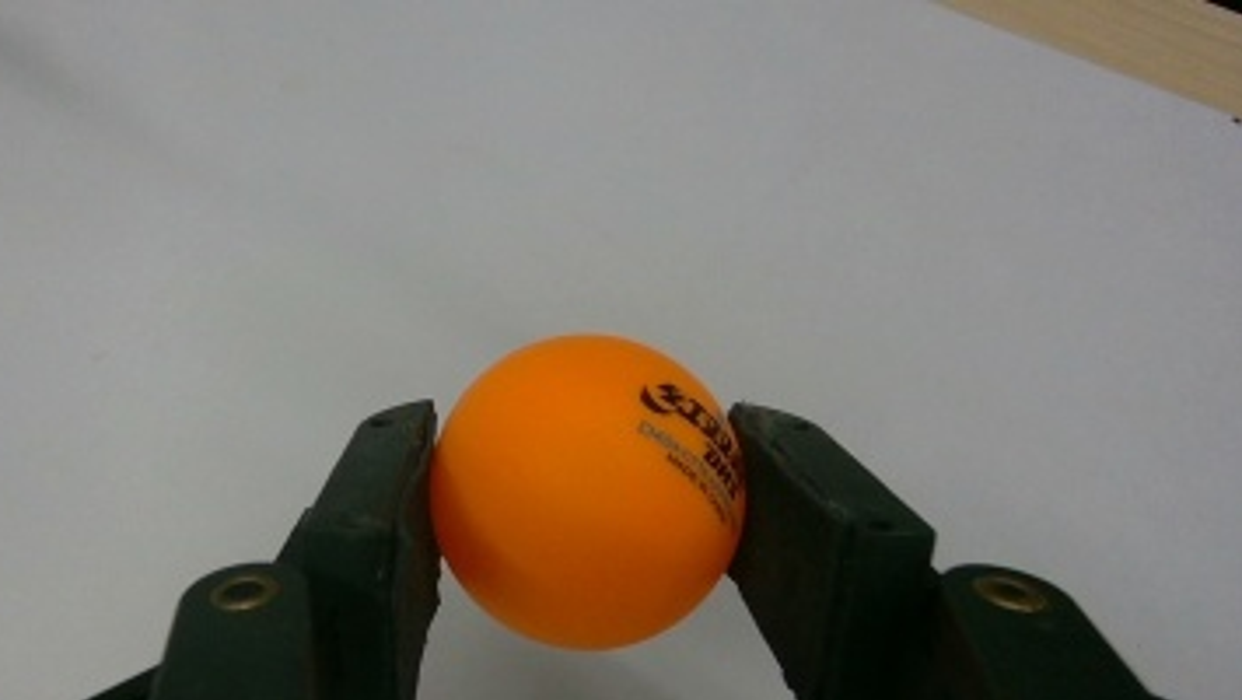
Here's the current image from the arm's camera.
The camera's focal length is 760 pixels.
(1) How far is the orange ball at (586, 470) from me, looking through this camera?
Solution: Roughly 7.8 cm.
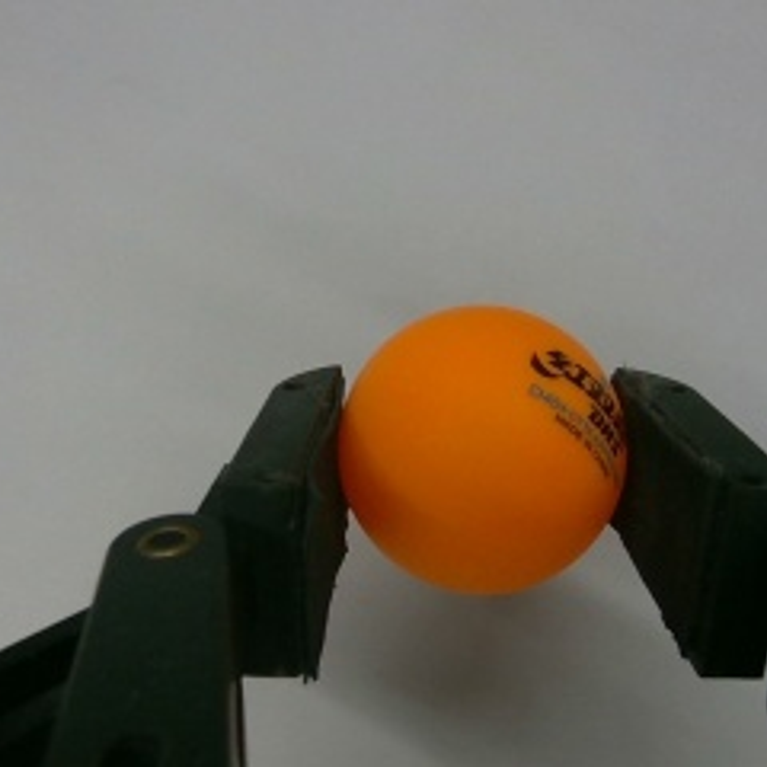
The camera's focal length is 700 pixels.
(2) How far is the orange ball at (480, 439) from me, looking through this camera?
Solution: Roughly 7.8 cm.
